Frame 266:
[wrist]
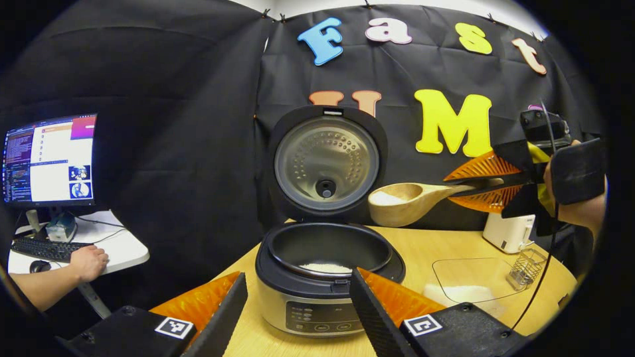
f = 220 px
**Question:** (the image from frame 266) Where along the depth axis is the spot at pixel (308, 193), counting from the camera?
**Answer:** about 16.2 in

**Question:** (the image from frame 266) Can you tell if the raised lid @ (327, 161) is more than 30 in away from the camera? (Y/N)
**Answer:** N

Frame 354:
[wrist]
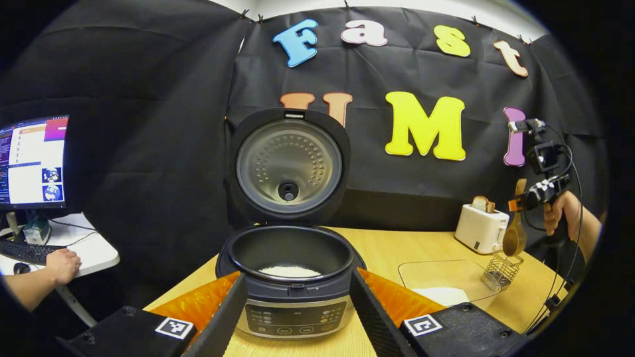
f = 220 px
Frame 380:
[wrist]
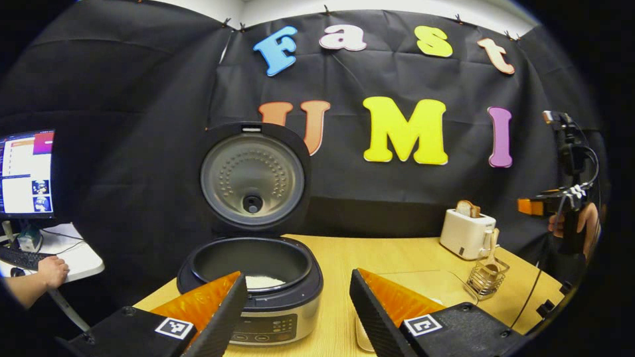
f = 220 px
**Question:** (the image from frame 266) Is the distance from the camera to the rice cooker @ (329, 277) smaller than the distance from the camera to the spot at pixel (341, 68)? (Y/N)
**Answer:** Y

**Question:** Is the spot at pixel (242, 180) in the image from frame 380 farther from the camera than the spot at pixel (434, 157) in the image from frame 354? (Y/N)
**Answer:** N

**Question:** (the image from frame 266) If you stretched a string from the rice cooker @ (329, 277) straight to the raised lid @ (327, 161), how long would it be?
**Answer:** about 9.5 in

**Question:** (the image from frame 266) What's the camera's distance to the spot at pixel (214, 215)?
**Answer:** about 35.2 in

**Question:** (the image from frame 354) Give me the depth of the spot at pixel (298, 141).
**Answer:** about 14.1 in

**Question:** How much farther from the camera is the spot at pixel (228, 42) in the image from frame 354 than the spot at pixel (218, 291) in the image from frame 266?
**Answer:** 28.8 in

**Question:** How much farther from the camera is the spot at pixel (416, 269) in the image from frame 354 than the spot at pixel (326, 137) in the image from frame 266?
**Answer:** 4.0 in

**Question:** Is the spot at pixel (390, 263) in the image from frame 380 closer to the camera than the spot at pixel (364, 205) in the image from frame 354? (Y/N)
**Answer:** Y

